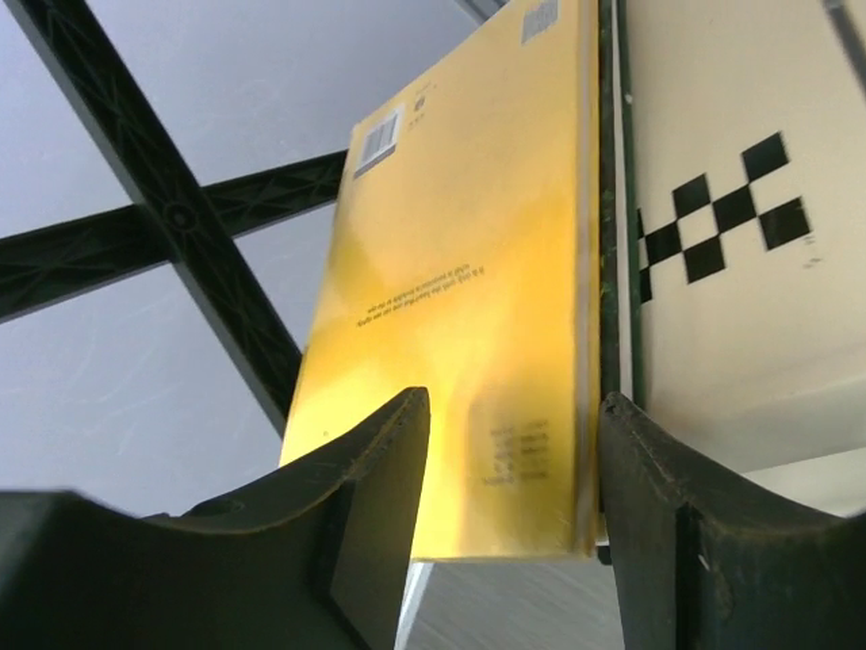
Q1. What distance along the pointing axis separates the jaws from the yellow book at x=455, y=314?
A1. 4.6 centimeters

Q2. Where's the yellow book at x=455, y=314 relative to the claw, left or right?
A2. Left

